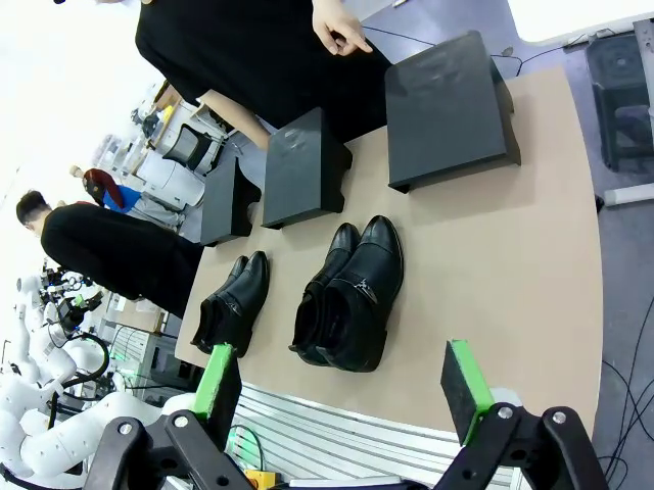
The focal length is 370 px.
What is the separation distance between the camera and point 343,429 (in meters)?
0.727

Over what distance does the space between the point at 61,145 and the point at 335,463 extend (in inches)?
212.10

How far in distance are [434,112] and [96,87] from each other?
5730mm

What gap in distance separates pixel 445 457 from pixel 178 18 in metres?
1.065

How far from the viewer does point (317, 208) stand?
0.752 meters

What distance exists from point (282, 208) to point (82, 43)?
579.0cm

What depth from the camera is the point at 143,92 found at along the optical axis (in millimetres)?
4974

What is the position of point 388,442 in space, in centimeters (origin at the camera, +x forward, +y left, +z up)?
(63.9, -11.6, -36.3)

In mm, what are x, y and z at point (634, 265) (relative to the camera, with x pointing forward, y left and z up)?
(978, -1069, -46)

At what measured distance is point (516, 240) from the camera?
474 millimetres

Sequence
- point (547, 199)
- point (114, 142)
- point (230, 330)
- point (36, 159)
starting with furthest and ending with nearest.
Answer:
point (114, 142)
point (36, 159)
point (230, 330)
point (547, 199)

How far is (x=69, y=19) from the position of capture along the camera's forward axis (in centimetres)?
386.5

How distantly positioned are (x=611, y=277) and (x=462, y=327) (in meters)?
0.978

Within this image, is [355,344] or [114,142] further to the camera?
[114,142]

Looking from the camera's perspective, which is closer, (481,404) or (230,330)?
(481,404)

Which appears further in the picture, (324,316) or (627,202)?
(627,202)

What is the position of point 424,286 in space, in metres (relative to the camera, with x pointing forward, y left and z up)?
(0.565, -0.151, -0.053)

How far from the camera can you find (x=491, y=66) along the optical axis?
499 mm

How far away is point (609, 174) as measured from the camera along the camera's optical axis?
3.649ft

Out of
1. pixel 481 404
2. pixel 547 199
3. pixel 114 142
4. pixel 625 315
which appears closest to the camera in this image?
pixel 481 404

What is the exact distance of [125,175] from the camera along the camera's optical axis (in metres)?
4.927

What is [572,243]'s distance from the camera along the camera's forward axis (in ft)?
1.345

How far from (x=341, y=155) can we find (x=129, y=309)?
7.269ft
